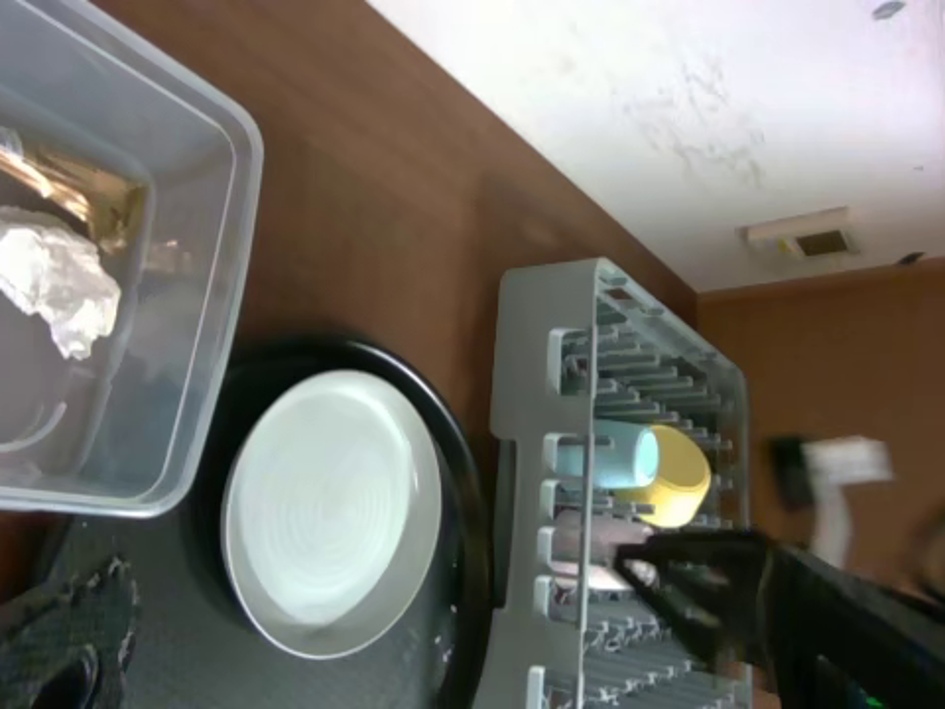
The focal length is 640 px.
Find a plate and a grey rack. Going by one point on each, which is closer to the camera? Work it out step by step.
Plate: at (335, 485), depth ~ 44.8 cm
Grey rack: at (583, 323), depth ~ 57.5 cm
Comparison: 44.8 < 57.5
Answer: plate
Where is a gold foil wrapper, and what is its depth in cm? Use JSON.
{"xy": [99, 195], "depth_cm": 31.3}
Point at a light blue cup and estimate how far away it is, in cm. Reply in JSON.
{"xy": [629, 455], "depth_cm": 59.4}
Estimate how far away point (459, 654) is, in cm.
52.8
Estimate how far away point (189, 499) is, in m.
0.366
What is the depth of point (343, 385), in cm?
44.9
